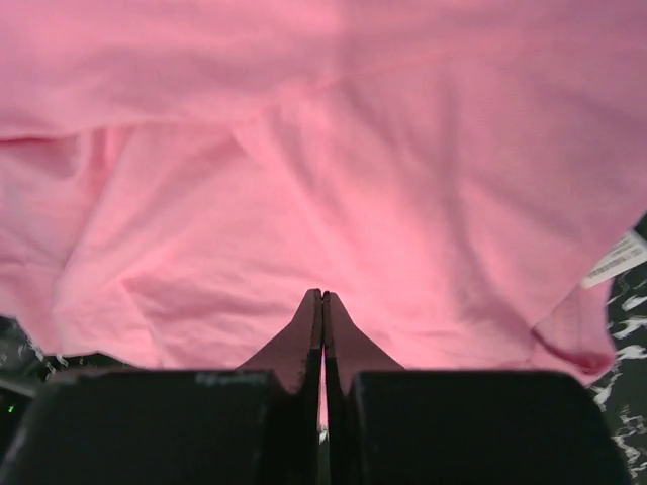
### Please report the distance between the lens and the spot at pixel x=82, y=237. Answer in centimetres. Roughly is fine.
28 cm

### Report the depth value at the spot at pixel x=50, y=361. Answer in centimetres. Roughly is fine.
44 cm

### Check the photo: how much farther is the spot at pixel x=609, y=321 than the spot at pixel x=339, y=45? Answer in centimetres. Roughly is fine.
4 cm

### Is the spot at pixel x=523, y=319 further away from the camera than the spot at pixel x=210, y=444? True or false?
True

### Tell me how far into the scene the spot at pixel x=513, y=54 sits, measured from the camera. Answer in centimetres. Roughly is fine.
15 cm

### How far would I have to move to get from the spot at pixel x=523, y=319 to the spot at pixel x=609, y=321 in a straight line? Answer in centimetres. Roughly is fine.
4 cm

